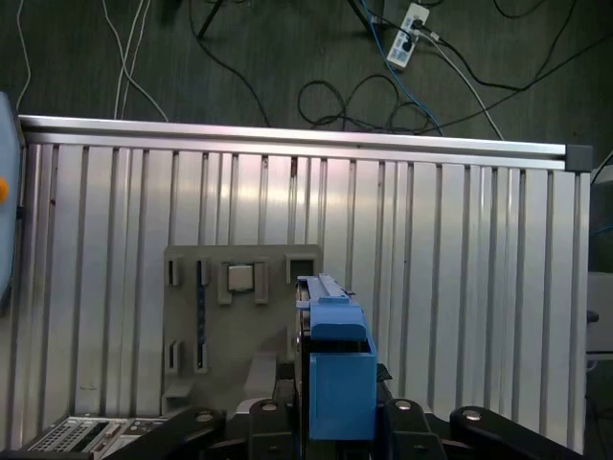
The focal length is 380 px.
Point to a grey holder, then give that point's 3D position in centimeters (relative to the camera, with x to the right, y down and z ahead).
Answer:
(238, 315), at (-8.6, 10.7, 49.9)

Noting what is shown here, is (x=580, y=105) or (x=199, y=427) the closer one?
(x=199, y=427)

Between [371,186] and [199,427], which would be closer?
[199,427]

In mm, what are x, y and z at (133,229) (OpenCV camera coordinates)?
(-228, -7, 506)

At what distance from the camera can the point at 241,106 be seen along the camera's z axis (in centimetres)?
136.3

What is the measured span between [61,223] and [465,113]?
4.439ft

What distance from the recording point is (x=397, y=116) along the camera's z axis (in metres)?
1.384

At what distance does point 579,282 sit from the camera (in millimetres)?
527

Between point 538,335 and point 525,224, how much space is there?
15.5cm

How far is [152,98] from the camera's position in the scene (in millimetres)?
1354

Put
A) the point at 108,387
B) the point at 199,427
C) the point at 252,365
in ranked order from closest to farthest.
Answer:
the point at 199,427 < the point at 252,365 < the point at 108,387

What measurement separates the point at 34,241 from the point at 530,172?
2.242ft

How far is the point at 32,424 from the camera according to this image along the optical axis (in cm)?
49.6

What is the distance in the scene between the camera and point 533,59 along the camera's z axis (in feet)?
4.625

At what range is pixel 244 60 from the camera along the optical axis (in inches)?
53.81

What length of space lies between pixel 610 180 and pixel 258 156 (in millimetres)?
1195

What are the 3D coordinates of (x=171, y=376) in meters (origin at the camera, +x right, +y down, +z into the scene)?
(-0.173, 0.185, 0.493)

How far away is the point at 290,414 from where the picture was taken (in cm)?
11.0
